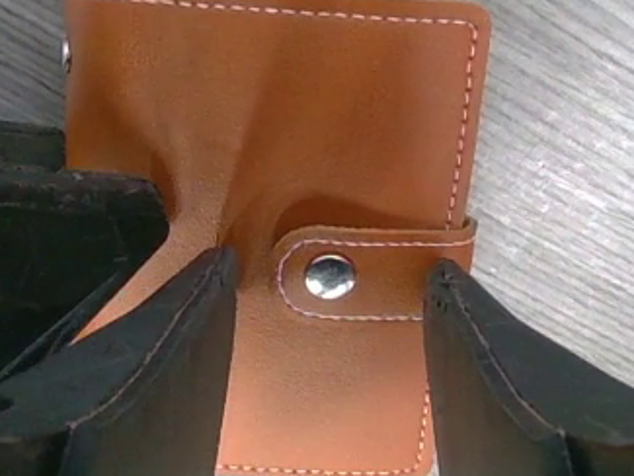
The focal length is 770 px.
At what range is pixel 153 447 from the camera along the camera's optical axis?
8.4cm

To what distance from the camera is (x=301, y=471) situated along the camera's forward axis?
0.171 metres

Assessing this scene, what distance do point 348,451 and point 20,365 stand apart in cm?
7.3

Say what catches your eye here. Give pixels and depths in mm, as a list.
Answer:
- holder (277, 84): 137 mm

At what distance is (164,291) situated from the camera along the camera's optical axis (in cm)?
12.0

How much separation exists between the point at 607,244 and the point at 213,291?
0.089 metres

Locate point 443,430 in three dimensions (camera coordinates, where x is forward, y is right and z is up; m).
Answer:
(0.117, 0.019, -0.029)

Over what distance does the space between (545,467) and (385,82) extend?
8.8 cm

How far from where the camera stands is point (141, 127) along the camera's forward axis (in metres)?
0.142

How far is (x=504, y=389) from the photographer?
0.274 ft

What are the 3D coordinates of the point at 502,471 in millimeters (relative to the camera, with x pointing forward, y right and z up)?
(77, 18, -23)

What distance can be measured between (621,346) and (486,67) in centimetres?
7.7

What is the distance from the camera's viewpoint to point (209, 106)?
0.140 meters

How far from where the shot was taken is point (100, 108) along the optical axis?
0.142 meters

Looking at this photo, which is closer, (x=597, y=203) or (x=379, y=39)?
(x=379, y=39)

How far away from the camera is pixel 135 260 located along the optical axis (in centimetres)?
14.0

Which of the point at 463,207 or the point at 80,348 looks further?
the point at 463,207

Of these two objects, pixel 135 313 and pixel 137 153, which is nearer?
pixel 135 313
